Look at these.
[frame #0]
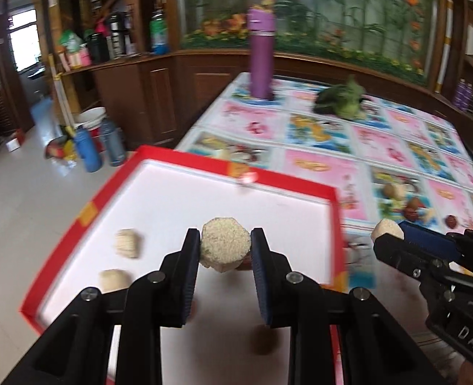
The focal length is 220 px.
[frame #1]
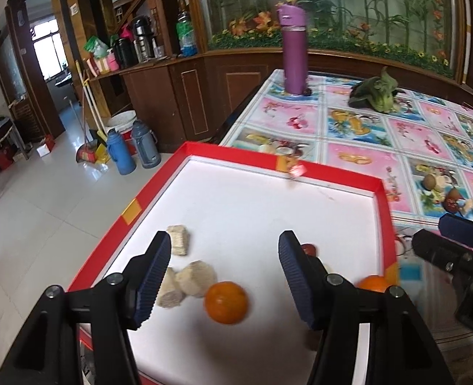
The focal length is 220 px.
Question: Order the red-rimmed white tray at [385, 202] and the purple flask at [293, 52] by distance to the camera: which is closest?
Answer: The red-rimmed white tray.

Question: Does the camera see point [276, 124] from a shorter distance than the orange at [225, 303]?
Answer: No.

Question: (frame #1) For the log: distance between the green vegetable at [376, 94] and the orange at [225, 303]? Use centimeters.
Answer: 48.9 centimetres.

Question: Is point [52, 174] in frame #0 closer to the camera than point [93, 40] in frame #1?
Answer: No.

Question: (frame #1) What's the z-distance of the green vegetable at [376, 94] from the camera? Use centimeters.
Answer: 38.3 centimetres.

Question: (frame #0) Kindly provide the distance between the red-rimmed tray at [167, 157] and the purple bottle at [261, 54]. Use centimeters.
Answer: 34.5 centimetres.

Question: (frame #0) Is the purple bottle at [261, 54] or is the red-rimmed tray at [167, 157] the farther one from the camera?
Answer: The purple bottle.

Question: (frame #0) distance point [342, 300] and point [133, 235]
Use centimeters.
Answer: 18.1 centimetres.

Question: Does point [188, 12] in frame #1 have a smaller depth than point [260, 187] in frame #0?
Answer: No.

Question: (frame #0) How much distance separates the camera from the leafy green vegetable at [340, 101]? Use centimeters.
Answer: 42.5 centimetres.

